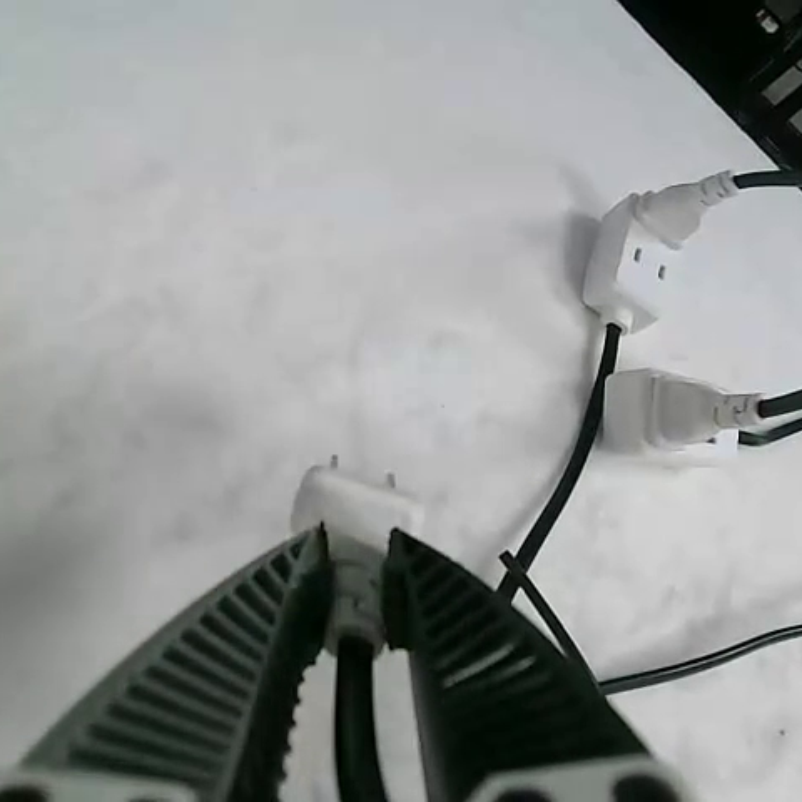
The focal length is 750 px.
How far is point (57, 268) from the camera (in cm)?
18.9
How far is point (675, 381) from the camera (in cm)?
23.4
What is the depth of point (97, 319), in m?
0.188
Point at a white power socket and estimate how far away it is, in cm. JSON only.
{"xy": [630, 274], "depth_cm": 26.6}
